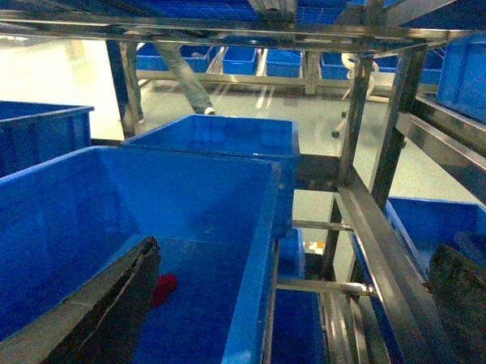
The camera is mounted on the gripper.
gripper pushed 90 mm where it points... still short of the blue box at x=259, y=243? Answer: yes
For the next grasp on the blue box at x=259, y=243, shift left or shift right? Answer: left
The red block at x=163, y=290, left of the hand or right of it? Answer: left
